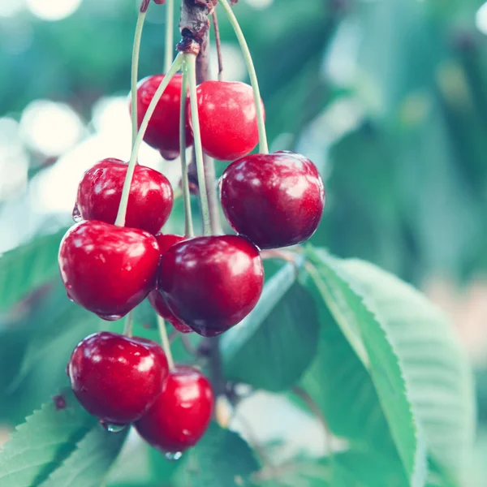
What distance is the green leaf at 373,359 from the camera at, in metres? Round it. 0.24
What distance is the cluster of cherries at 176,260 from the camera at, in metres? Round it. 0.20
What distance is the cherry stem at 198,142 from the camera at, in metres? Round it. 0.20
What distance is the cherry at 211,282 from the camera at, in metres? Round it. 0.19
